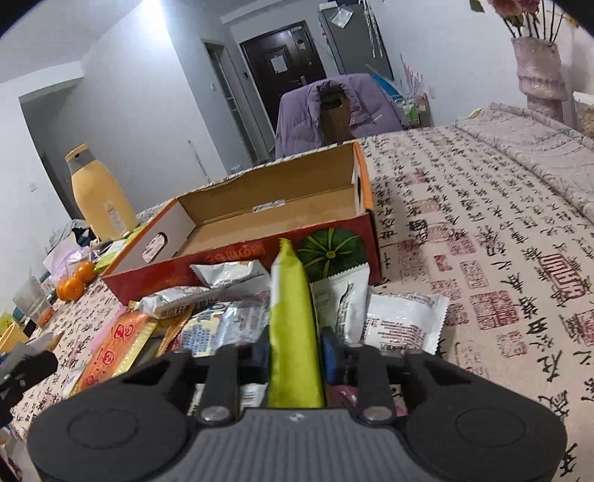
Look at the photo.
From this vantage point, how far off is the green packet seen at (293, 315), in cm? approx. 12.8 centimeters
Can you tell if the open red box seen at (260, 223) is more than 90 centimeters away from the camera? no
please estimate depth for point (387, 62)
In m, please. approx. 2.169 meters
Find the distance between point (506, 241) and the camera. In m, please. approx. 0.210 meters
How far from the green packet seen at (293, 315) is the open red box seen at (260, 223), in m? approx. 0.297 meters
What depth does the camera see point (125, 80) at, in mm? approx. 2049 millimeters
